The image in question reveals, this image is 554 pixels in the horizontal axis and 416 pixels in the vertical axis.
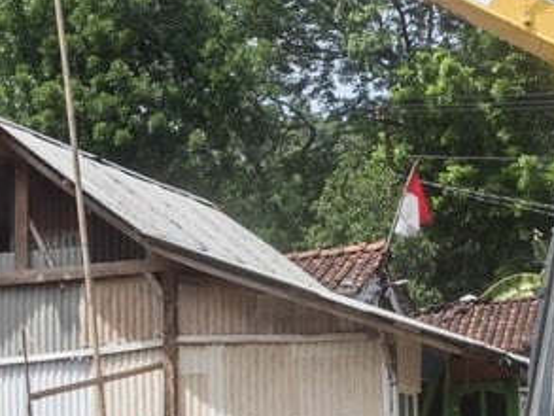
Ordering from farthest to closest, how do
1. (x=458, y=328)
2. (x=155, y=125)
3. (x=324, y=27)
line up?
(x=324, y=27) → (x=155, y=125) → (x=458, y=328)

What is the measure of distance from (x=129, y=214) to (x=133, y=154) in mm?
10482

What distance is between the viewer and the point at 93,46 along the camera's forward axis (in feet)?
82.9

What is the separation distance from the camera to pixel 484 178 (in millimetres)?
25535

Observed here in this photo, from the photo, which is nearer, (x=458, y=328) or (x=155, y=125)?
(x=458, y=328)

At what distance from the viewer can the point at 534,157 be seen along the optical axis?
24.3 meters

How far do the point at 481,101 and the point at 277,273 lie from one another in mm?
9289

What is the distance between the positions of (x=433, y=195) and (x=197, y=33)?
15.8 ft

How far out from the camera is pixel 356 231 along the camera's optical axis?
27278 millimetres

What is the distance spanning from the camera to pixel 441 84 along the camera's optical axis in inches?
983

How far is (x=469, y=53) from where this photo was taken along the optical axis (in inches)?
1015

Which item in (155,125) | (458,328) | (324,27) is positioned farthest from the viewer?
(324,27)

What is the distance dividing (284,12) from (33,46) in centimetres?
694

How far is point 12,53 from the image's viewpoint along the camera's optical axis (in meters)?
25.5

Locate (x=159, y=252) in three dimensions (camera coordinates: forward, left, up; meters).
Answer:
(15.02, 1.12, -0.43)

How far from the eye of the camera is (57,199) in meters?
16.0

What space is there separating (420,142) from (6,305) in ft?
36.4

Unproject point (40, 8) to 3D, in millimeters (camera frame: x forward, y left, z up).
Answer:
(25144, 3762, 3188)

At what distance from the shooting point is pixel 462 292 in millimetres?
28112

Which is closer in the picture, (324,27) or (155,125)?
(155,125)

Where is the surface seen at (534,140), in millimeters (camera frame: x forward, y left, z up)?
(24589, -4090, 1067)

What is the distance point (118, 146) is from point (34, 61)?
2063 millimetres
